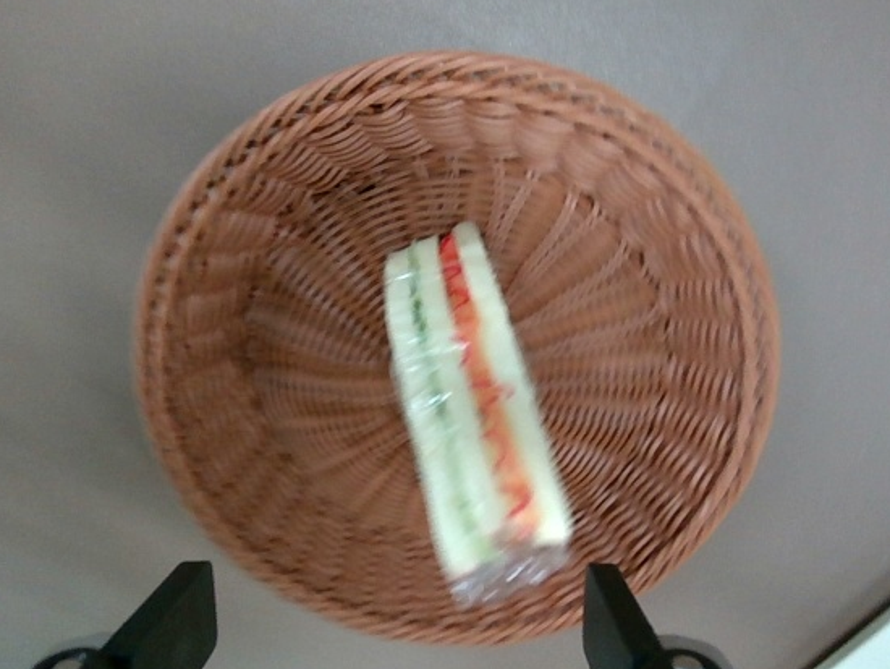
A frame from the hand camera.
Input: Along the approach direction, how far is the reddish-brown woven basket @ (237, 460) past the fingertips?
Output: about 165 mm
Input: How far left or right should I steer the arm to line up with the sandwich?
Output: right: 20 mm
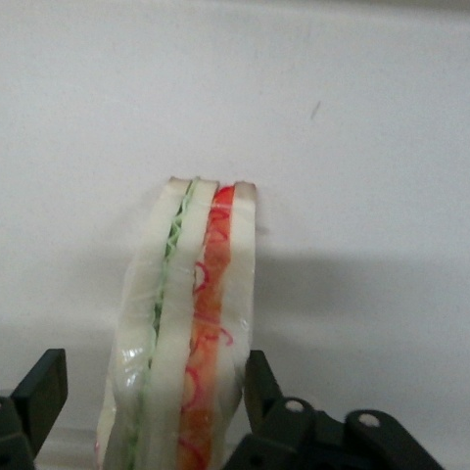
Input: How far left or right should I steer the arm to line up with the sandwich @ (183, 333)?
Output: right: 11 mm
